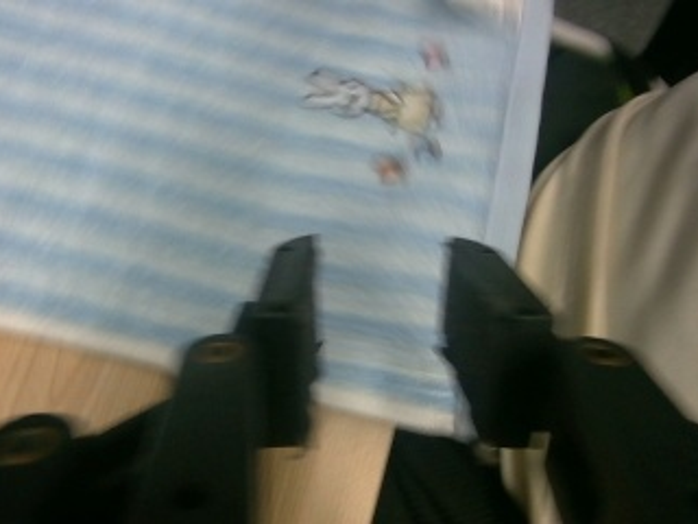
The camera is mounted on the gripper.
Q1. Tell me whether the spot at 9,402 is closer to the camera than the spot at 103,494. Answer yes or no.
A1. No.

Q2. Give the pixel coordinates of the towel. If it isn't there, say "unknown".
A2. 147,132

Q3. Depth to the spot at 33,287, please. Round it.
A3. 18 cm.

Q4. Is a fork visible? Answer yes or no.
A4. No.

